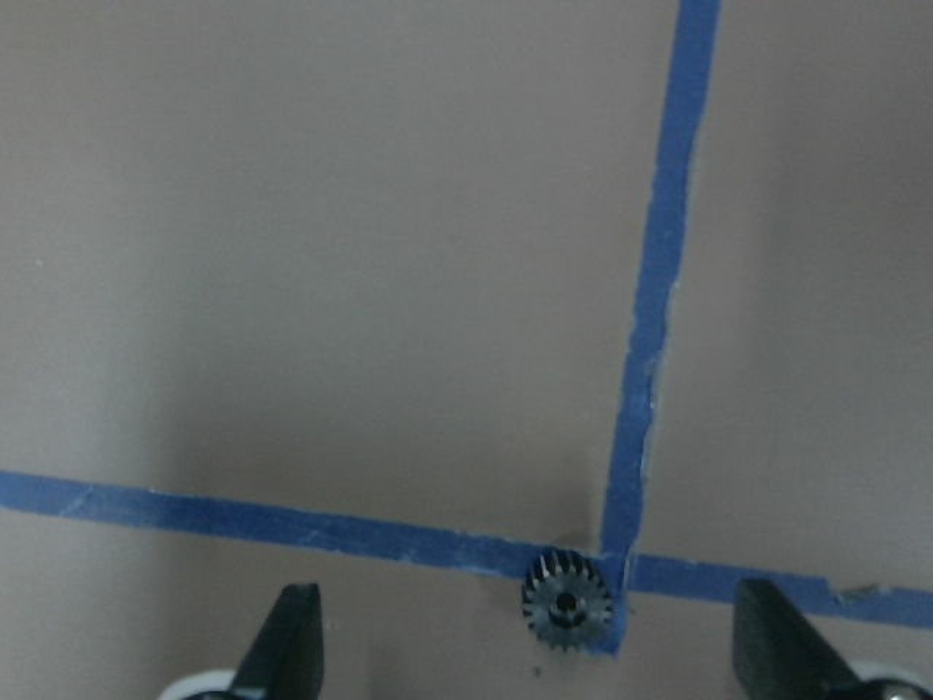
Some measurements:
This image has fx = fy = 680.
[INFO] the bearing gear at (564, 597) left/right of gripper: Right.
